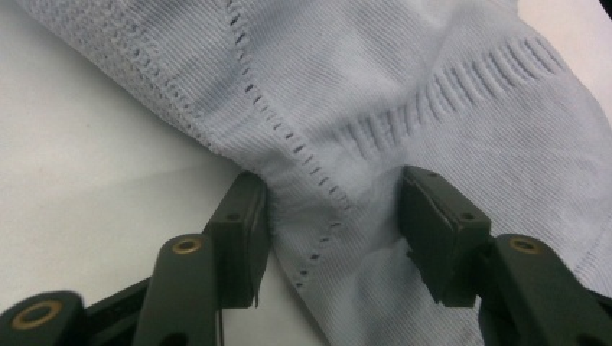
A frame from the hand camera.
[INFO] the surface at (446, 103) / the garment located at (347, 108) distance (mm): 42
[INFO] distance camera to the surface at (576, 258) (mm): 106
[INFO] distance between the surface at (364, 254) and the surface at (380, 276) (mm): 9
